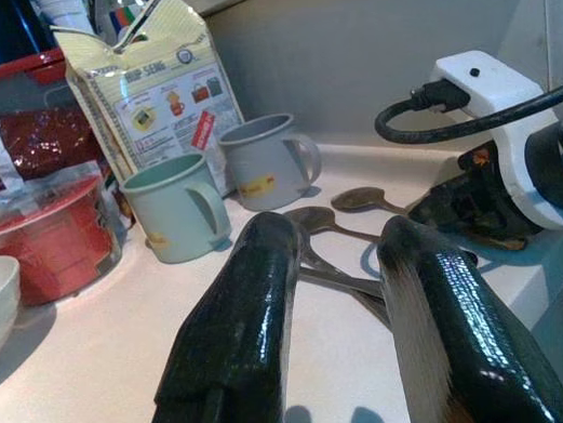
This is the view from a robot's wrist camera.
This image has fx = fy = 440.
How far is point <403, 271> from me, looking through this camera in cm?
around 8.0 cm

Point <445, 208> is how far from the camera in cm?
around 27.0 cm

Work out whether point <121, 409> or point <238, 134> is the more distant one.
point <238, 134>

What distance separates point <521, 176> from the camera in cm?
around 22.1 cm

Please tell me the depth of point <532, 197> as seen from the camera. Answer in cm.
around 22.1 cm

